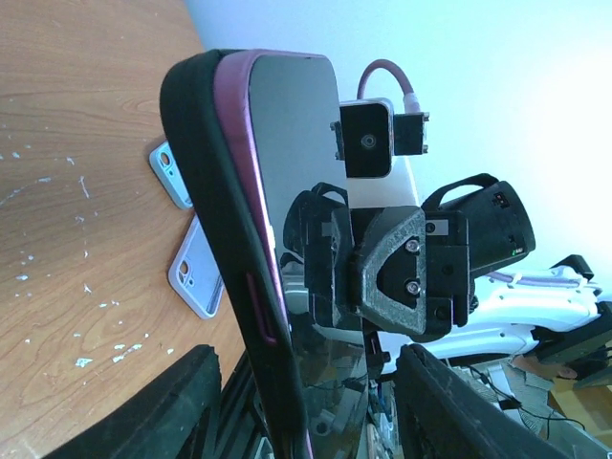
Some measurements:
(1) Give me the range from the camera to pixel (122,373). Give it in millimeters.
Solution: 291
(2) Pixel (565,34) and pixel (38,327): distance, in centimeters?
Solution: 80.2
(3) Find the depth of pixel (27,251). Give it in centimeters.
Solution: 25.2
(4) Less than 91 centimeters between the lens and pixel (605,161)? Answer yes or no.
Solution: Yes
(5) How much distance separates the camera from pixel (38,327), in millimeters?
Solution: 242
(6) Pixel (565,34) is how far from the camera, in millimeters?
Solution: 606
